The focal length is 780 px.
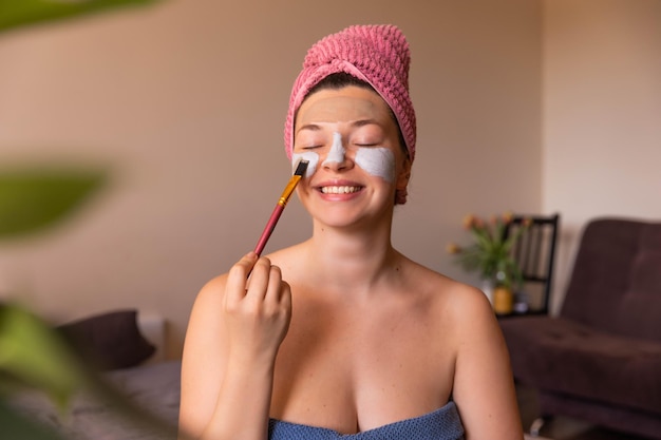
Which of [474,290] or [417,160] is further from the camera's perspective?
[417,160]

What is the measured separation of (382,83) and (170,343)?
234 cm

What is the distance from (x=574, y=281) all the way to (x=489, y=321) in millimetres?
2935

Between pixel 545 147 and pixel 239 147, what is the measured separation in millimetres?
2278

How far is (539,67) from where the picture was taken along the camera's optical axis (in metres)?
4.80

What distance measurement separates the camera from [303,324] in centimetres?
120

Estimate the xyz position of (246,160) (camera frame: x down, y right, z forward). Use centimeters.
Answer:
(-26, -37, 340)

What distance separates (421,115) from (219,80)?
1.21 meters

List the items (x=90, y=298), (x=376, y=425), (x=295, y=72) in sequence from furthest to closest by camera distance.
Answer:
(x=295, y=72) > (x=90, y=298) > (x=376, y=425)

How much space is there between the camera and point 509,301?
4.19 metres

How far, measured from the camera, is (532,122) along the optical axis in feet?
15.6

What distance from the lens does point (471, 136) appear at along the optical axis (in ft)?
14.2

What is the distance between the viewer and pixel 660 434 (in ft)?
10.1

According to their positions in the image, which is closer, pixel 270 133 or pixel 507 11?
pixel 270 133

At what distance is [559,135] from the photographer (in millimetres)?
4766

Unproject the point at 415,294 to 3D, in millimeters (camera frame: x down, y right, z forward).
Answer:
(122, 138, 1268)

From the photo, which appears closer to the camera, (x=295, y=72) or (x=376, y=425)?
(x=376, y=425)

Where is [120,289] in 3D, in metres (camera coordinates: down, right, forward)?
(0.28, -0.83, 3.09)

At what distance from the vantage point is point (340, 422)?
113cm

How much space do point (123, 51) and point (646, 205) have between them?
2.92m

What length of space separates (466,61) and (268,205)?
1.55 meters

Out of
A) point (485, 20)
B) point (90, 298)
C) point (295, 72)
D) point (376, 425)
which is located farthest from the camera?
point (485, 20)

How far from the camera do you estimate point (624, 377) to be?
3113mm
